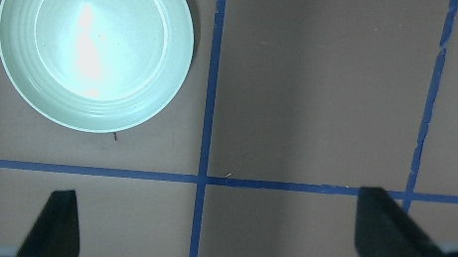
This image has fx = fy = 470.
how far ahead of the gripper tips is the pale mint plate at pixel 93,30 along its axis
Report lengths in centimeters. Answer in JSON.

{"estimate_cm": 33}

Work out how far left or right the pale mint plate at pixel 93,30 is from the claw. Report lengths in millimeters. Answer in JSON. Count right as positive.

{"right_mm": -111}

